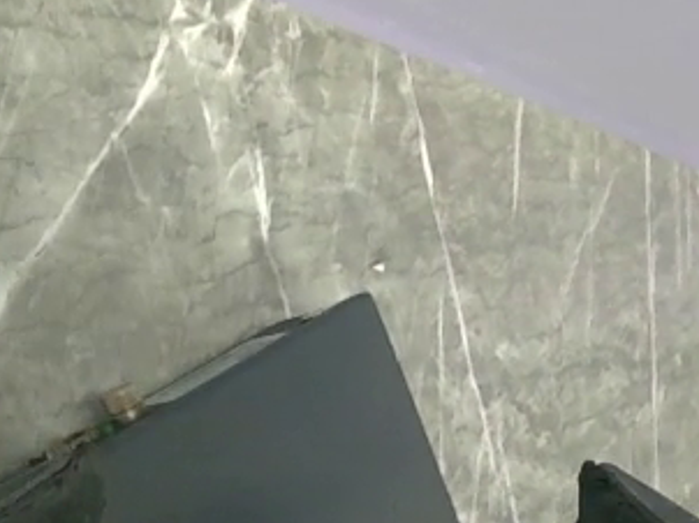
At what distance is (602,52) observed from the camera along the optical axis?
0.440 metres

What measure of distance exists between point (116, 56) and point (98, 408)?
0.347 feet

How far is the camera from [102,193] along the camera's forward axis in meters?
0.265

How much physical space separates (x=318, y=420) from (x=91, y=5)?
5.49 inches

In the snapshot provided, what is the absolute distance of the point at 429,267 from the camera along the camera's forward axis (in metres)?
0.374

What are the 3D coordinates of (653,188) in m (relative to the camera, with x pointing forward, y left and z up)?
(0.567, -0.190, 0.045)

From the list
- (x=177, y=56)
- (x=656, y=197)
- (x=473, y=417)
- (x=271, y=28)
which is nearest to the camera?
(x=177, y=56)

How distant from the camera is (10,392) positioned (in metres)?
0.230

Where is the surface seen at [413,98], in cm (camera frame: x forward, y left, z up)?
(39.1, -2.7, 6.8)

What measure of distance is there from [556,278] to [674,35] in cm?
12.5

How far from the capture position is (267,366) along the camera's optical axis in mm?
237

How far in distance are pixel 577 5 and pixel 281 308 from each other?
0.188 metres

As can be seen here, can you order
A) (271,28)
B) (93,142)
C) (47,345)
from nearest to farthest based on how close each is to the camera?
(47,345) → (93,142) → (271,28)

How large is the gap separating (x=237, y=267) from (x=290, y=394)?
69mm

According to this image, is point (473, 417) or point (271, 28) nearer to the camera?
point (271, 28)

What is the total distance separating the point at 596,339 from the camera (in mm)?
470

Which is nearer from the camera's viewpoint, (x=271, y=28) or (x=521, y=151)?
(x=271, y=28)

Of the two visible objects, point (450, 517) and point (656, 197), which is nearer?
point (450, 517)

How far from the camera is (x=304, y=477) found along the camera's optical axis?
238mm

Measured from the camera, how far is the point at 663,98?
0.508 meters

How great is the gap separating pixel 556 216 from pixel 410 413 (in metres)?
0.219

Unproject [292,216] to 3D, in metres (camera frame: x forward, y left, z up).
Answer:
(0.321, 0.020, 0.015)

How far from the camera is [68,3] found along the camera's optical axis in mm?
272
